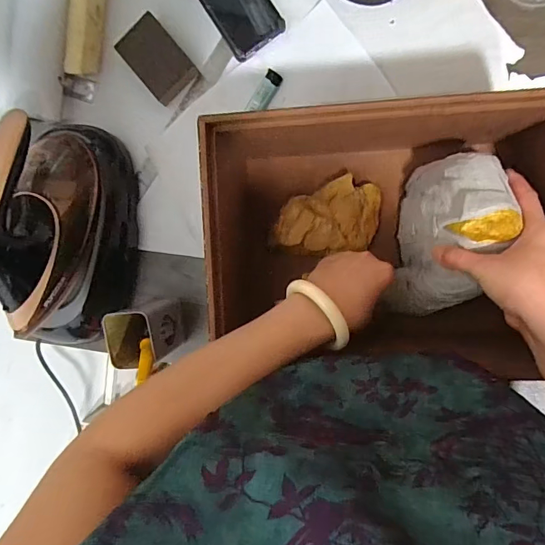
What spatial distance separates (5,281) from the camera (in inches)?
19.09

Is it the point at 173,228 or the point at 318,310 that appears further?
the point at 173,228

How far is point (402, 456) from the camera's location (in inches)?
9.47

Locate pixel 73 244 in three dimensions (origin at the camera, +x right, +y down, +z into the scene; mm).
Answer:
(-252, -34, 541)

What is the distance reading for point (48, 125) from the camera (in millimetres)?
616

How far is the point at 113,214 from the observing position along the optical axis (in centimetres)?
61.0

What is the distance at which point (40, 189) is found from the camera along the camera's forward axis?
0.534 m

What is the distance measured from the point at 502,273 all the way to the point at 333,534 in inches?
10.71

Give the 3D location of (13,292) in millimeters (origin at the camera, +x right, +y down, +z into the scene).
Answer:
(-300, 24, 497)

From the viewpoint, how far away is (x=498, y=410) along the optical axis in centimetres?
28.5

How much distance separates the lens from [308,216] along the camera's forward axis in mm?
512

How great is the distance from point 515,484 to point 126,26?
67.1 centimetres

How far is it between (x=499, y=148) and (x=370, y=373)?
334 millimetres

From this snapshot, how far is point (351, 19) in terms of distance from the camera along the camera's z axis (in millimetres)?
566

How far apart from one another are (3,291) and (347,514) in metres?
0.467

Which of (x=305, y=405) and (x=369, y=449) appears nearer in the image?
(x=369, y=449)

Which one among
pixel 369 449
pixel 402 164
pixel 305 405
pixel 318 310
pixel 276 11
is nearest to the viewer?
pixel 369 449

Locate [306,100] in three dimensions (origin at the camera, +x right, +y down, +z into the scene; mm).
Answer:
(47, -235, 581)

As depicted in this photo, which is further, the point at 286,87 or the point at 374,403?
the point at 286,87

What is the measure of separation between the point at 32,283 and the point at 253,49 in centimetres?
41.9

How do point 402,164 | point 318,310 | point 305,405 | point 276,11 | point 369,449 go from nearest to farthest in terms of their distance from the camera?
point 369,449
point 305,405
point 318,310
point 402,164
point 276,11

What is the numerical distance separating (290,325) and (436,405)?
0.142 m

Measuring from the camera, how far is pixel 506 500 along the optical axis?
7.86 inches
